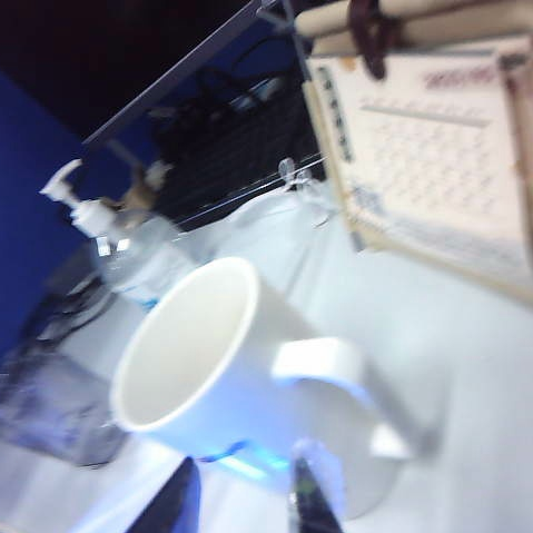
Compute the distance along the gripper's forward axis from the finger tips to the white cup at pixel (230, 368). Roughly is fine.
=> Approx. 7 cm.
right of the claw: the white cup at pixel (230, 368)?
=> no
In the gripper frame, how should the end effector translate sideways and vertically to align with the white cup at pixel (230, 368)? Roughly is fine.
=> Left: 1 cm, then down: 4 cm.
